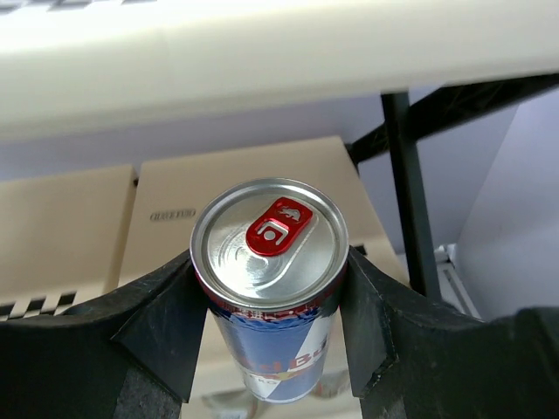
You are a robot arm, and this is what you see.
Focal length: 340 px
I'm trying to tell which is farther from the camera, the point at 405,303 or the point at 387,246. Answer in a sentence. Of the point at 405,303 and the point at 387,246, the camera is farther from the point at 387,246.
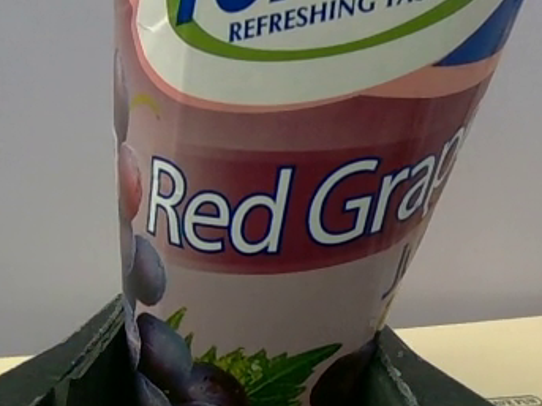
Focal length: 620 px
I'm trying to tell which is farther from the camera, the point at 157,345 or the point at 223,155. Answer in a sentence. Of the point at 157,345 and the point at 223,155, the camera is farther from the point at 157,345.
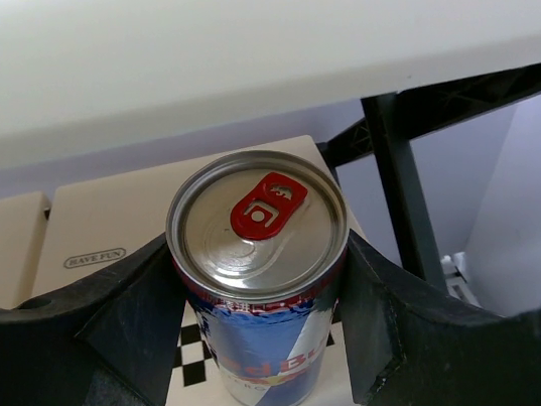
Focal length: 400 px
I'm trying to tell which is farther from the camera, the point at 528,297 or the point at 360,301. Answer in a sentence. Of the point at 528,297 and the point at 360,301, the camera is farther from the point at 528,297.
